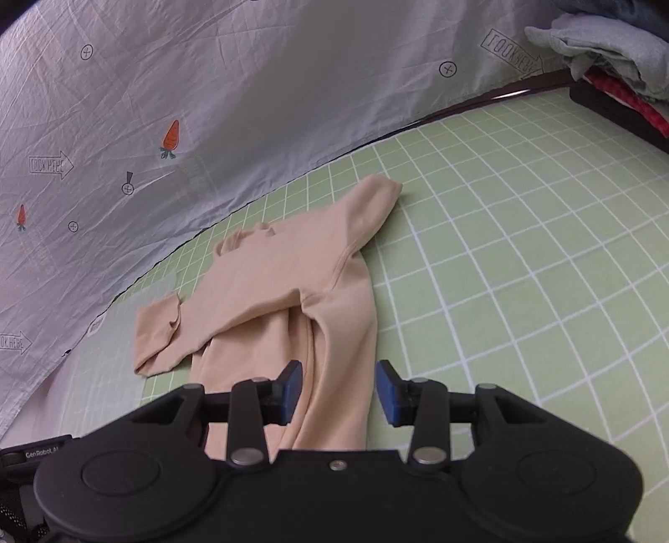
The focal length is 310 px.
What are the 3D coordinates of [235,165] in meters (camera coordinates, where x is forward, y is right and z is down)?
(0.475, -0.180, -0.208)

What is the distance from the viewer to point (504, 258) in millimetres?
230

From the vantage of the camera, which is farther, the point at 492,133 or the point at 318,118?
the point at 318,118

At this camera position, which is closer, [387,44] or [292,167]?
[387,44]

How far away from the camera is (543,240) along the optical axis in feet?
0.725

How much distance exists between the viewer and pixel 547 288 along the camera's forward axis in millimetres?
196

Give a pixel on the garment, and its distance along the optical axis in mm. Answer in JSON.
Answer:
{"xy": [293, 293], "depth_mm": 242}

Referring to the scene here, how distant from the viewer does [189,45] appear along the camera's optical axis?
30.3 centimetres

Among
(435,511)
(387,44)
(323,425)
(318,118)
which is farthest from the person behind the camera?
(318,118)

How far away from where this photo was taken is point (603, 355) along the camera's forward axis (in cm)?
14.8

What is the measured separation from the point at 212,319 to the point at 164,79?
1.238 feet

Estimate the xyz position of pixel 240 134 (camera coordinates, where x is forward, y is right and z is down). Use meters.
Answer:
(0.431, -0.160, -0.244)

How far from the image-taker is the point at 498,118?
1.196 feet

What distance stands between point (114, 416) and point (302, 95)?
0.536 meters

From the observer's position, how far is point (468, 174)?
1.024 ft

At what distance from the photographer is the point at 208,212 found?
52.0 cm

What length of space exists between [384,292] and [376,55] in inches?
13.79

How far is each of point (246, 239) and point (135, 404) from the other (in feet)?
0.870
